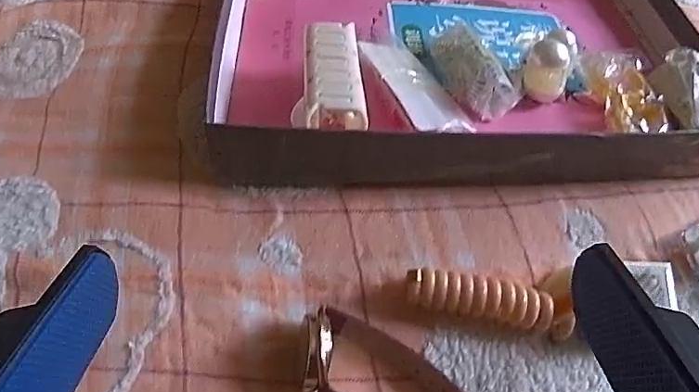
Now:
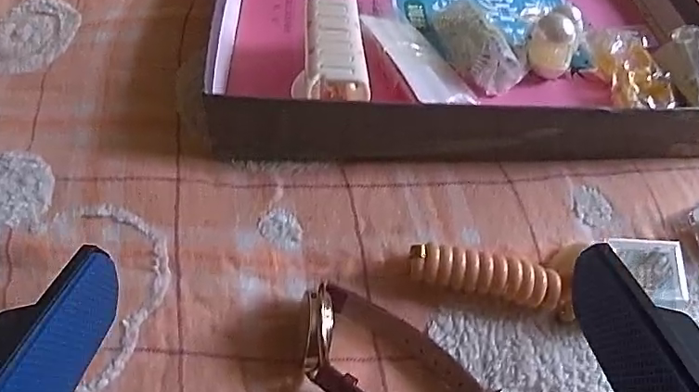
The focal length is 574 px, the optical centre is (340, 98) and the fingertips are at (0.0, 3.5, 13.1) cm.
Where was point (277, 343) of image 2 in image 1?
[278, 364]
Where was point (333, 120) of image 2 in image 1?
[332, 147]
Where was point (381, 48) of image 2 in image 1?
[378, 75]
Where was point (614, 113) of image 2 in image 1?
[606, 138]
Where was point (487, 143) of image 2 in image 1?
[483, 168]
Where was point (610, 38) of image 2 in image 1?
[604, 61]
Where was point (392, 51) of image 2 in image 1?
[389, 78]
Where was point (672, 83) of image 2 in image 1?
[665, 106]
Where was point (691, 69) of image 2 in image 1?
[684, 92]
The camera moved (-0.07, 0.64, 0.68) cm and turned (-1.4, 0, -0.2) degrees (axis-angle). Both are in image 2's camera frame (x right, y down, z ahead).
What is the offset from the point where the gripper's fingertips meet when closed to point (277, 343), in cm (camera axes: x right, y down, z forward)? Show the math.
Same point in image 1: (278, 364)
Lens distortion: too large to triangulate
Estimated depth ≈ 20.0 cm
Right of the camera ≈ -2.4 cm
Down from the camera ≈ 9.2 cm
Offset = (right, down, depth) - fingertips = (-2.4, 9.2, 20.0) - (0.0, 3.5, 13.1) = (-2.4, 5.7, 6.9) cm
Between the fingers? no
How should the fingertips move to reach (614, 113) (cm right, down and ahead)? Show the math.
Same point in image 1: (606, 138)
Lens distortion: too large to triangulate
Estimated depth ≈ 24.7 cm
Right of the camera ≈ 12.8 cm
Down from the camera ≈ 0.7 cm
Offset = (right, down, depth) - fingertips = (12.8, 0.7, 24.7) - (0.0, 3.5, 13.1) = (12.8, -2.8, 11.6) cm
Between the fingers? no
